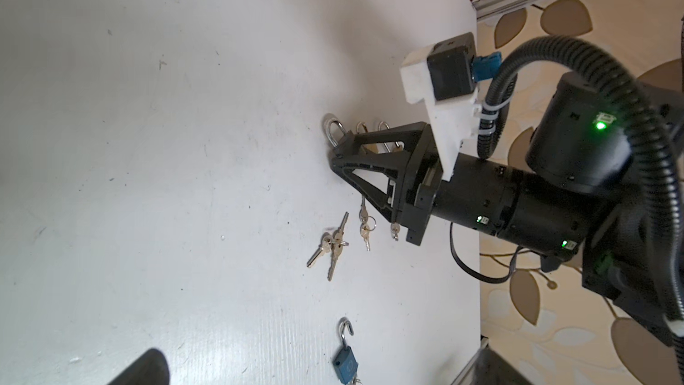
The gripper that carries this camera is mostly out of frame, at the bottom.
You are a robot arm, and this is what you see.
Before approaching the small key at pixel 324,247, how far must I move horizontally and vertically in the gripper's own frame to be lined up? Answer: Right: 5 millimeters / down: 90 millimeters.
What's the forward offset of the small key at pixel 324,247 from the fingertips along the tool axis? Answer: Roughly 182 millimeters.
